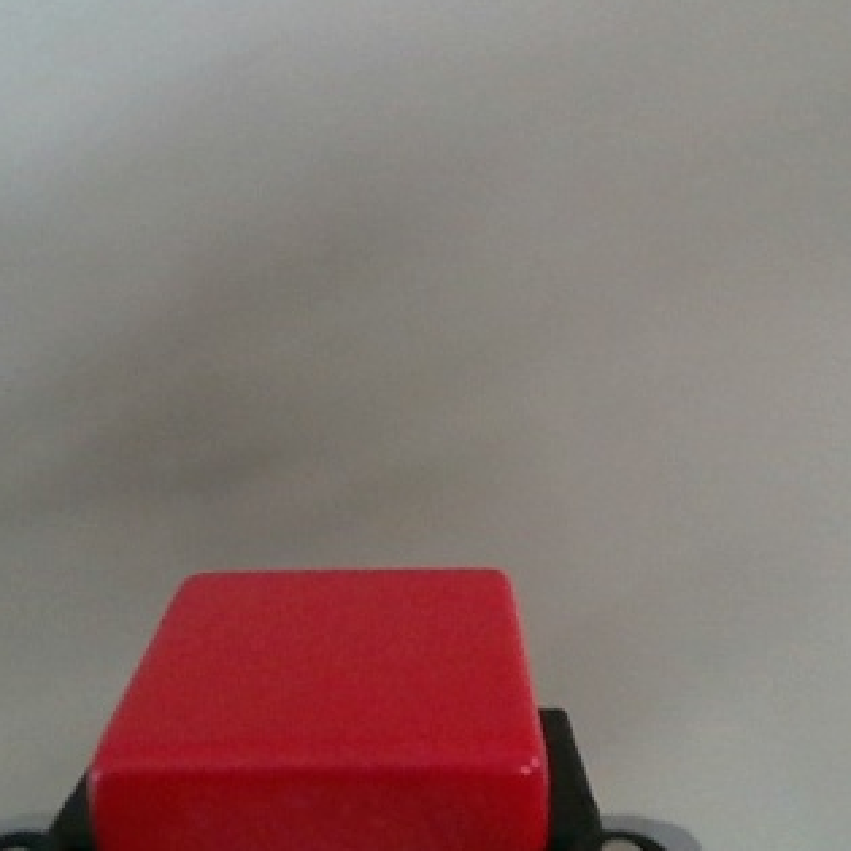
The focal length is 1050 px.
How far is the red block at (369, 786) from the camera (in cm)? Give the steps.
Real size ≈ 4.9 cm
Endpoints: (90, 786), (547, 786)
Apparent size = 547 - 90 = 457 px
Depth = focal length * real size / apparent size = 1050 * 4.9 / 457 = 11.3 cm
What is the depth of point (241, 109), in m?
0.29
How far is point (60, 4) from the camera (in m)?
0.27
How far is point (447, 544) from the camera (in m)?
0.35
